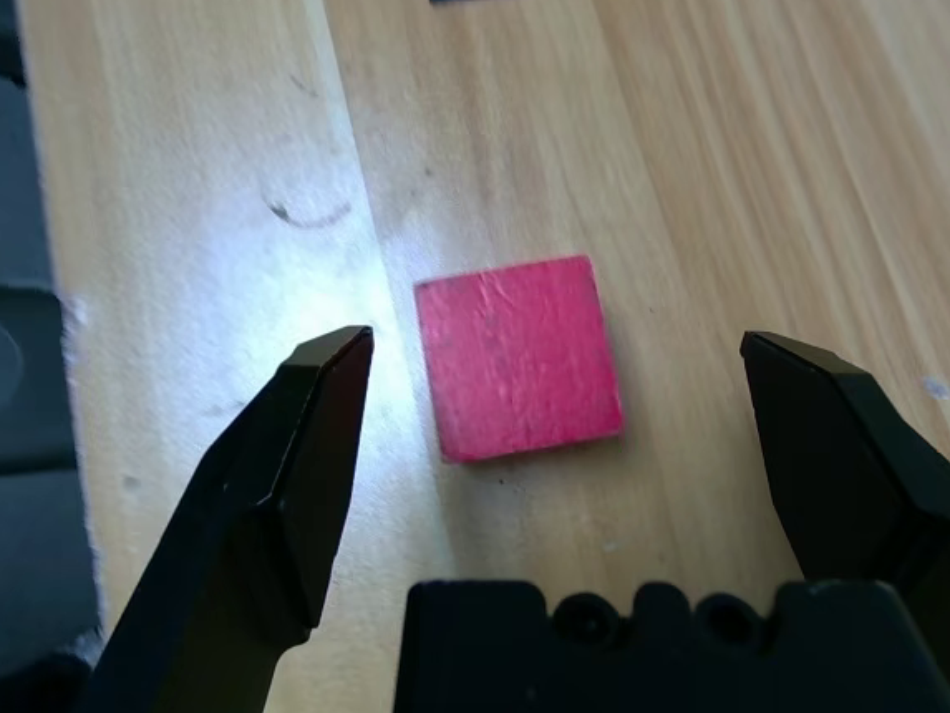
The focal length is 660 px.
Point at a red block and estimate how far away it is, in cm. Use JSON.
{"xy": [519, 358], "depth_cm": 14.1}
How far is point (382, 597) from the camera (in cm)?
16.3
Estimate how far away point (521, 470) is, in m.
0.169
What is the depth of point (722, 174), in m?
0.185
